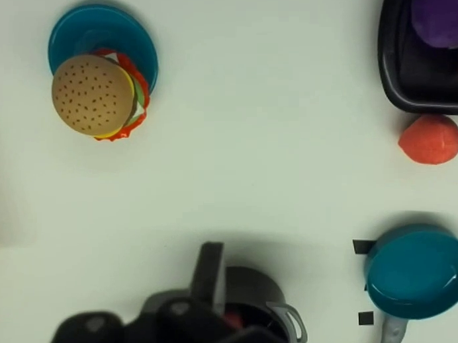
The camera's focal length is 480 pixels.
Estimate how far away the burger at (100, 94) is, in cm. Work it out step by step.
True size ≈ 8.2 cm
Edges: (51, 94), (149, 94)
Size in pixels = 149 − 51 = 98 px
Depth = focal length × true size ÷ size in pixels = 480 × 8.2 ÷ 98 = 40.2 cm
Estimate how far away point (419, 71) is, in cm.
45.0
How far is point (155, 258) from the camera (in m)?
0.54
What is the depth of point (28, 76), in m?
0.46
